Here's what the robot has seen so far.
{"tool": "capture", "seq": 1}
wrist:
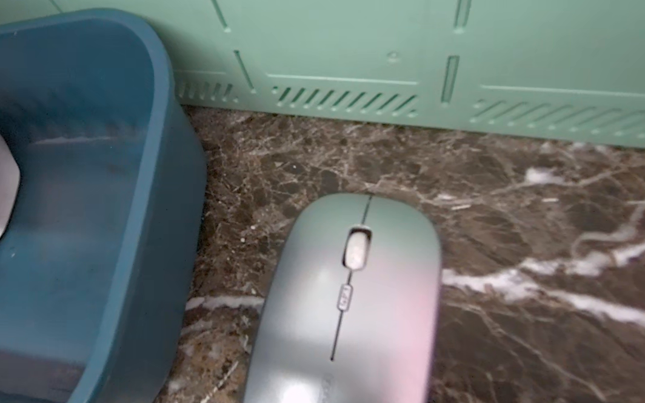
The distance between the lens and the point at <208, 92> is 197 mm.
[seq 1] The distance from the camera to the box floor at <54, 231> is 193 mm.
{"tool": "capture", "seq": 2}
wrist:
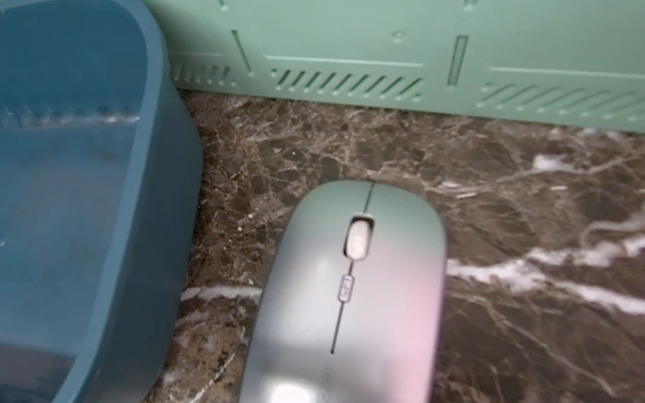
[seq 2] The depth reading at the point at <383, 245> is 142 mm.
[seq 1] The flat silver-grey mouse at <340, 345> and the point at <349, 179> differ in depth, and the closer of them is the flat silver-grey mouse at <340, 345>.
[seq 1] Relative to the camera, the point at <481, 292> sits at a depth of 160 mm.
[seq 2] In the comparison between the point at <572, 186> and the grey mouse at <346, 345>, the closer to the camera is the grey mouse at <346, 345>.
